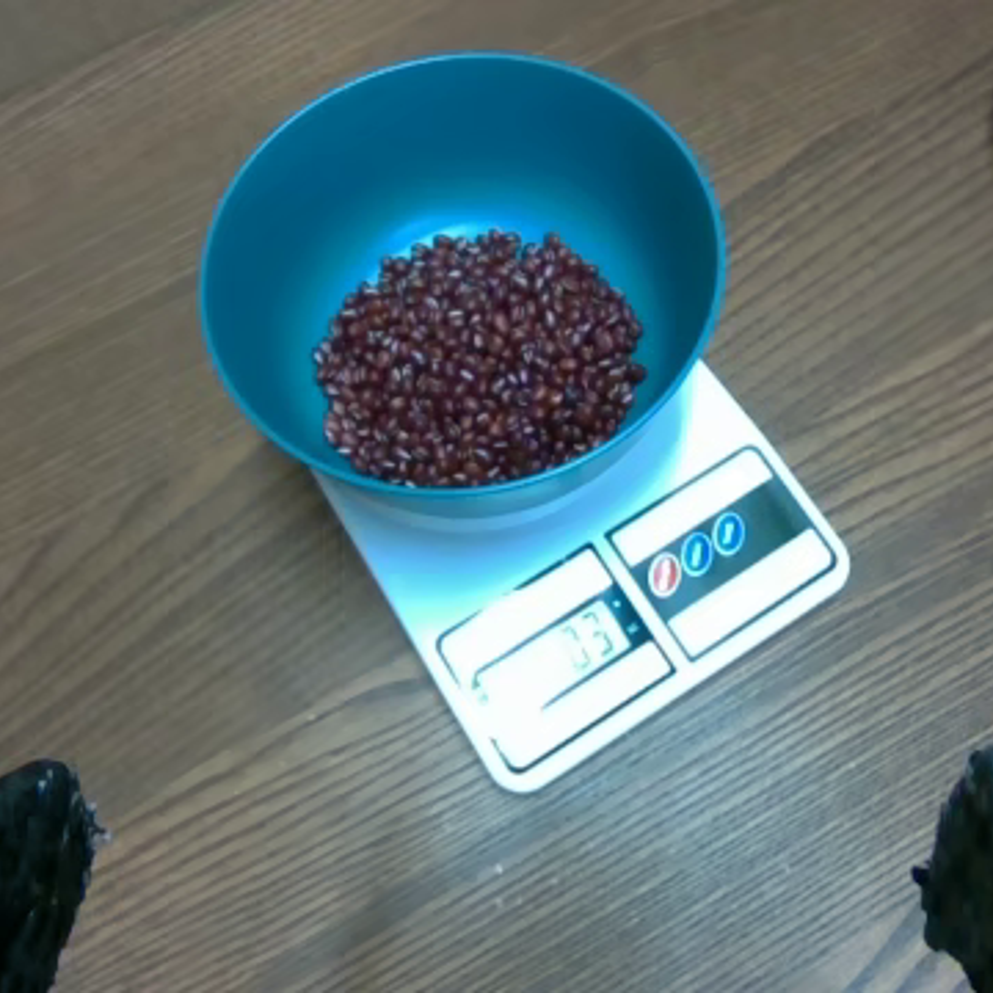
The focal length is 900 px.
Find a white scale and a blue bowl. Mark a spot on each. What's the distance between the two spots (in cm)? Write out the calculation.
White scale: pixel (580, 605), depth ≈ 32.5 cm
Blue bowl: pixel (470, 142), depth ≈ 34.0 cm
Gap across the image ≈ 17.9 cm
Depth gap = 34.0 - 32.5 = 1.5 cm
Distance = √(gap across the image² + depth gap²) = √(17.9² + 1.5²) = 18.0 cm
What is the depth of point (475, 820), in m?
0.318
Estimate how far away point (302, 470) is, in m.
0.374
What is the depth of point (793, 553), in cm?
33.0
